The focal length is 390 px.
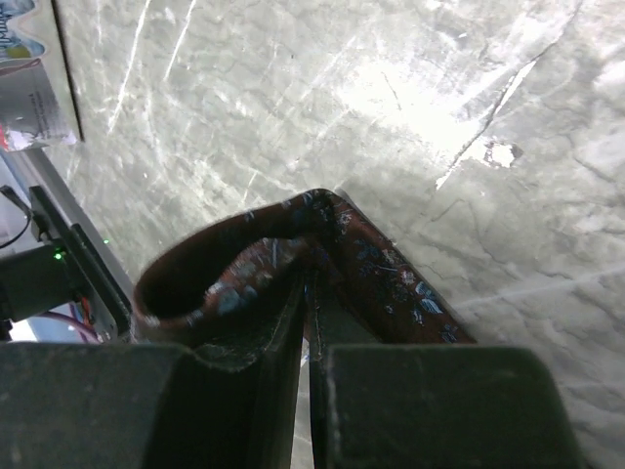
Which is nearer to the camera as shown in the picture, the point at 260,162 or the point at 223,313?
the point at 223,313

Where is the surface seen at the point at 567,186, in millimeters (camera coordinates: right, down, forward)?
(59, -11, 90)

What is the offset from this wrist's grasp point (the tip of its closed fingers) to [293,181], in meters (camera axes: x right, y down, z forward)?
(-0.005, -0.038, 0.002)

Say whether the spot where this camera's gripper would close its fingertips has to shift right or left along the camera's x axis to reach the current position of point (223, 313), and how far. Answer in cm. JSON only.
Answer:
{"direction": "left", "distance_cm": 2.1}

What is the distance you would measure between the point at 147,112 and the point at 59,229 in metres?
0.242

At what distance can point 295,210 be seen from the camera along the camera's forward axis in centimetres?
13.6

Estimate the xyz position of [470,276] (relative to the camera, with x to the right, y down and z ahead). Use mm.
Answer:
(45, 13, 113)

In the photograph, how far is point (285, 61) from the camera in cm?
13.6

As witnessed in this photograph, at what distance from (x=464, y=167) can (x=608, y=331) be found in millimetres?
54

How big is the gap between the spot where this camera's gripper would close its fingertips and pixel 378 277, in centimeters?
3.1

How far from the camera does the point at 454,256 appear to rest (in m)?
0.115

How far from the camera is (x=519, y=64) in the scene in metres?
0.089

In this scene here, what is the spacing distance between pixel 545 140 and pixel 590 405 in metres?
0.076

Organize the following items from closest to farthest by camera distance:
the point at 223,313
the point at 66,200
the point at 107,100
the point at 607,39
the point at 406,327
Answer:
the point at 607,39
the point at 223,313
the point at 406,327
the point at 107,100
the point at 66,200

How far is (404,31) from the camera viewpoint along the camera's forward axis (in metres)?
0.105

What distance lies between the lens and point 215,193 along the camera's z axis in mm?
191

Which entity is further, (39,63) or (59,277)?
(59,277)

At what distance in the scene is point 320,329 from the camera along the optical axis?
8.8 centimetres

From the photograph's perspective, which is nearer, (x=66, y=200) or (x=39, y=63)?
(x=39, y=63)

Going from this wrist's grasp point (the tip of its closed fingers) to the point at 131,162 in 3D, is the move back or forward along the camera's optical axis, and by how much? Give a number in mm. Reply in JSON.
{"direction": "forward", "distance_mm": 96}

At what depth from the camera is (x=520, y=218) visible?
99 millimetres

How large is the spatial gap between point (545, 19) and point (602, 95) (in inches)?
0.82

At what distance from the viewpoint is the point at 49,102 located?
0.266m

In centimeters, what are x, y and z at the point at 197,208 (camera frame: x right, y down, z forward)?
(-6.6, -1.3, 20.6)

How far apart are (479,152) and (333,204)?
53 millimetres

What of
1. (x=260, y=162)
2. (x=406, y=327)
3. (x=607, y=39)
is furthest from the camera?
(x=260, y=162)

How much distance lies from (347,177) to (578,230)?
0.070 meters
